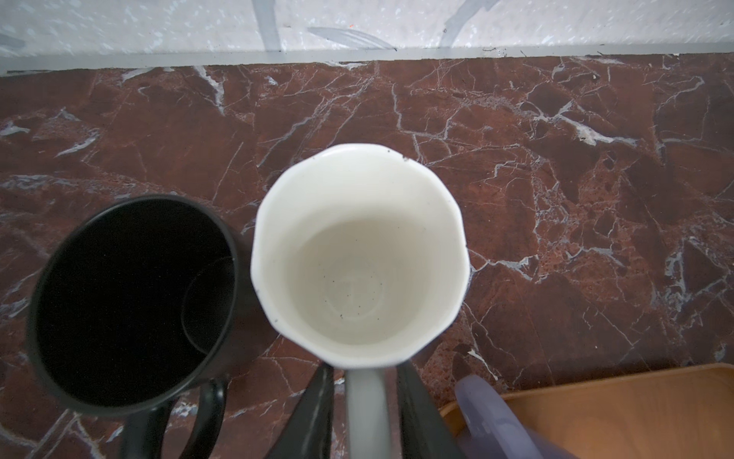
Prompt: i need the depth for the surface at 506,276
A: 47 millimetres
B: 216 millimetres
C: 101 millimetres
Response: B

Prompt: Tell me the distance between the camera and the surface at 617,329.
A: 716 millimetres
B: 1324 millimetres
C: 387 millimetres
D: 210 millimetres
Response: D

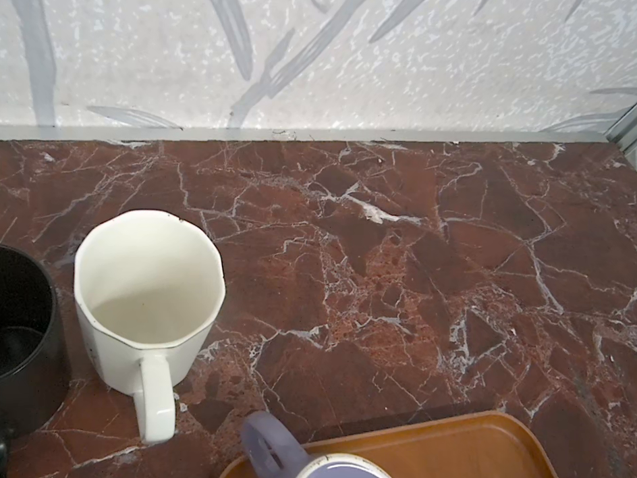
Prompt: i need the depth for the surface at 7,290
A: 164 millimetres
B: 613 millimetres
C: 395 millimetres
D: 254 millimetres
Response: D

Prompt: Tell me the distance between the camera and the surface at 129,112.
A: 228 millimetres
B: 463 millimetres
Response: B

